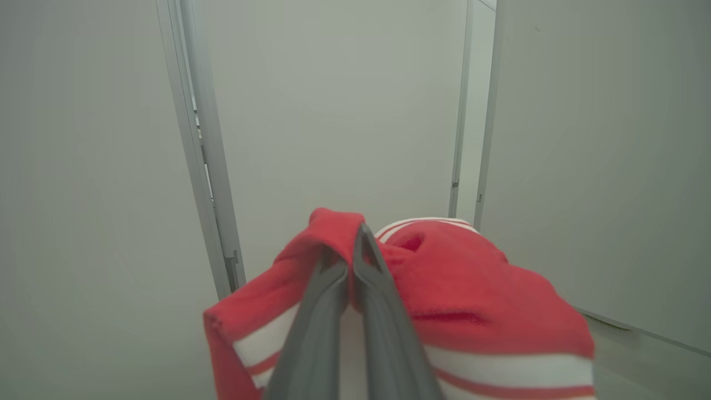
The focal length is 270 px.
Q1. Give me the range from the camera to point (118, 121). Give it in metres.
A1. Roughly 0.418 m.

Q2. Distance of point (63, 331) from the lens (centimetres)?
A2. Roughly 42.1 cm.

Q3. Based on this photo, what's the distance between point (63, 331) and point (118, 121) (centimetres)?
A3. Roughly 35.8 cm.

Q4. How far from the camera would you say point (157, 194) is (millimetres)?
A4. Roughly 477 mm.

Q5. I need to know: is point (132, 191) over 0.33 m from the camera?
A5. Yes.

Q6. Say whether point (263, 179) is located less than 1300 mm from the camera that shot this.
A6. Yes.

